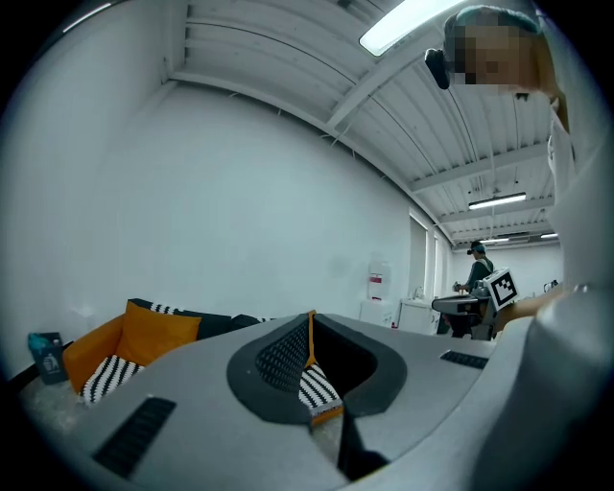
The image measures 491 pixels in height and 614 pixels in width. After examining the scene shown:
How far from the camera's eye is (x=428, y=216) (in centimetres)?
306.3

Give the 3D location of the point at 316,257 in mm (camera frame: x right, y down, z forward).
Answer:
(81, 116, 1332)

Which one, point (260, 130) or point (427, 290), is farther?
point (427, 290)

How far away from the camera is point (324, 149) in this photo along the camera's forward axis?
1.50 metres

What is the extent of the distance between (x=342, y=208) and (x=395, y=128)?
1233 millimetres

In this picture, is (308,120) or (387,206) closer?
(308,120)

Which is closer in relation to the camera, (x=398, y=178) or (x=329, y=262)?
(x=329, y=262)

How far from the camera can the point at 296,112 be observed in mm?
1189

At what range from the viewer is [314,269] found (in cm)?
131.3

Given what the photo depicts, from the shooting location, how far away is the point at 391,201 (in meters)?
2.10

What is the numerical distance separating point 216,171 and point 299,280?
3.714 ft

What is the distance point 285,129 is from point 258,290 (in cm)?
157.3

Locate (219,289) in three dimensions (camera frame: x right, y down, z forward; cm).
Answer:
(-63.1, 31.7, 92.3)

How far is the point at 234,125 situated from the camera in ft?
3.34

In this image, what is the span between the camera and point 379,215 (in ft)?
6.18

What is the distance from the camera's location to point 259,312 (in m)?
1.05

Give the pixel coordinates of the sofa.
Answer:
(145,334)

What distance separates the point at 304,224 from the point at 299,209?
0.15m
